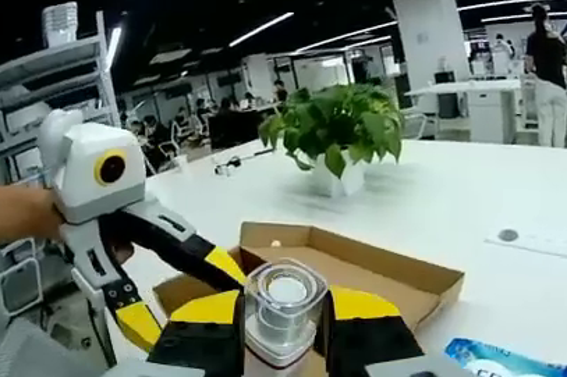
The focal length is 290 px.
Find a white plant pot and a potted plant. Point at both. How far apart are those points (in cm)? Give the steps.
White plant pot: at (328, 185), depth ≈ 77.1 cm
Potted plant: at (333, 130), depth ≈ 67.2 cm
Offset across the image ≈ 13.7 cm
Depth offset = 77.1 - 67.2 = 9.9 cm
Distance = √(offset across the image² + depth offset²) = √(13.7² + 9.9²) = 16.9 cm
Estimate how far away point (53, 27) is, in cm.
160.2
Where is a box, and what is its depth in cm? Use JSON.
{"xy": [420, 287], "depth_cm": 35.0}
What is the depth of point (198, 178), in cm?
131.1
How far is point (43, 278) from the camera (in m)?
1.241
